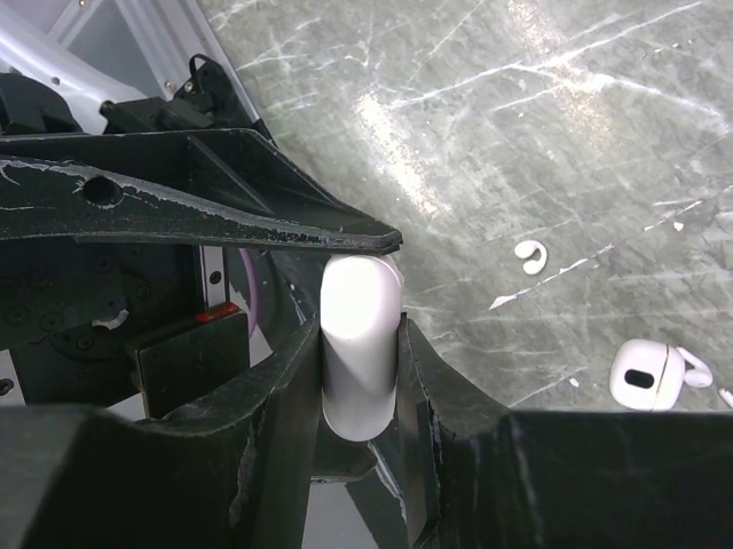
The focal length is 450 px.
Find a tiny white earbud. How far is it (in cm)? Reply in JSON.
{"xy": [525, 248], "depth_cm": 36.5}
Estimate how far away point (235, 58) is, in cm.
45.7
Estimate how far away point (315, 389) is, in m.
0.121
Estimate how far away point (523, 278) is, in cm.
37.2
